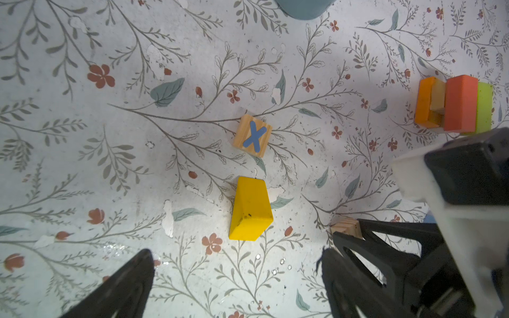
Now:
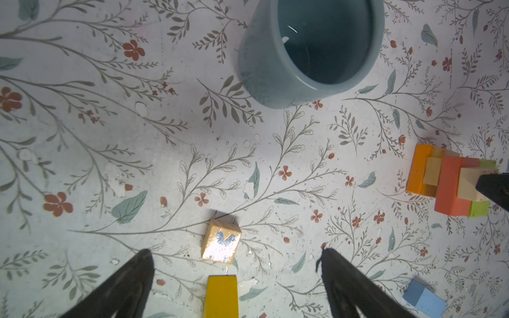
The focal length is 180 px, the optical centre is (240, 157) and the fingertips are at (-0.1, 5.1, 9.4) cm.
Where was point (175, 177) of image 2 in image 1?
[210, 70]
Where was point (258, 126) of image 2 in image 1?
[284, 36]
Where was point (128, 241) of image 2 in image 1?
[164, 125]
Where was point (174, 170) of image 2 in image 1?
[210, 63]
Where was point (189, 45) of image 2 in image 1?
out of view
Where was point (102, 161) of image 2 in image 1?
[145, 42]
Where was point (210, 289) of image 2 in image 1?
[240, 189]
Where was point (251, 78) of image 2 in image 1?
out of view
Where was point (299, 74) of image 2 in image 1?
out of view
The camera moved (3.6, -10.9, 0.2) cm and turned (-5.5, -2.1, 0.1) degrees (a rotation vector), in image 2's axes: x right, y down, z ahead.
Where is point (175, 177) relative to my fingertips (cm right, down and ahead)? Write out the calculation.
In image 1: (210, 70)
Lens distortion: small
Without the rotation = (210, 70) rotated by (5.5, 2.1, -0.1) degrees = (215, 48)
Disparity in y = 48 - 177 = -129 px
Pixels from centre = 48 - 157 = -109 px
Depth = (focal length * move down - pixels from centre * move ahead) / disparity = (180 * (-10.9) - (-109) * 0.2) / (-129) = (-1962 - (-21.8)) / (-129) = -1940.2 / (-129) = 15.0 cm
Right of the camera = (x - centre x) * depth / focal length = (175 - 240) * 15.0 / 180 = -5.4 cm
Down from the camera = (y - centre y) * depth / focal length = (177 - 157) * 15.0 / 180 = 1.7 cm
Offset = (right, down, depth) - fingertips = (-5.4, 1.7, 15.0) - (-0.1, 5.1, 9.4) = (-5.3, -3.4, 5.6) cm
Between the fingers? no
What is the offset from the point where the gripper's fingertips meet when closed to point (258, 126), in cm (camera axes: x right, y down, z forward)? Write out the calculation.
In image 1: (284, 36)
Lens distortion: small
Without the rotation = (284, 36) rotated by (5.5, 2.1, -0.1) degrees = (294, 8)
Disparity in y = 8 - 126 = -118 px
Pixels from centre = 8 - 157 = -149 px
Depth = (focal length * move down - pixels from centre * move ahead) / disparity = (180 * (-10.9) - (-149) * 0.2) / (-118) = (-1962 - (-29.8)) / (-118) = -1932.2 / (-118) = 16.4 cm
Right of the camera = (x - centre x) * depth / focal length = (258 - 240) * 16.4 / 180 = 1.6 cm
Down from the camera = (y - centre y) * depth / focal length = (126 - 157) * 16.4 / 180 = -2.8 cm
Offset = (right, down, depth) - fingertips = (1.6, -2.8, 16.4) - (-0.1, 5.1, 9.4) = (1.7, -7.9, 7.0) cm
Between the fingers? no
